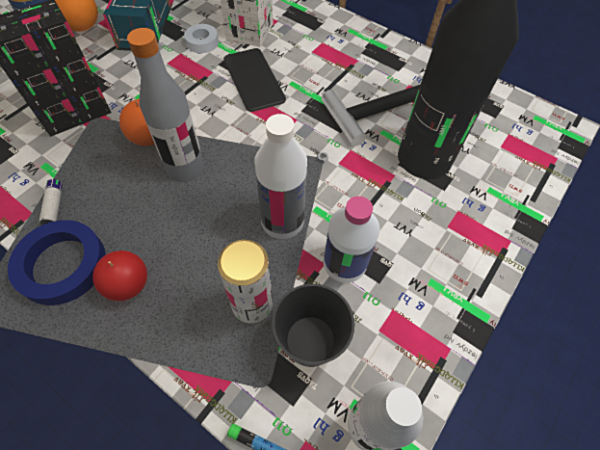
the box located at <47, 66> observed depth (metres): 0.612
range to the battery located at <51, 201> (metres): 0.610
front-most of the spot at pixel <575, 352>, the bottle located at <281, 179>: bottle located at <281, 179>
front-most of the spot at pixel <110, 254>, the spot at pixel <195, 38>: spot at pixel <110, 254>
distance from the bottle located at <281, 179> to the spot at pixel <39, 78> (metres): 0.412
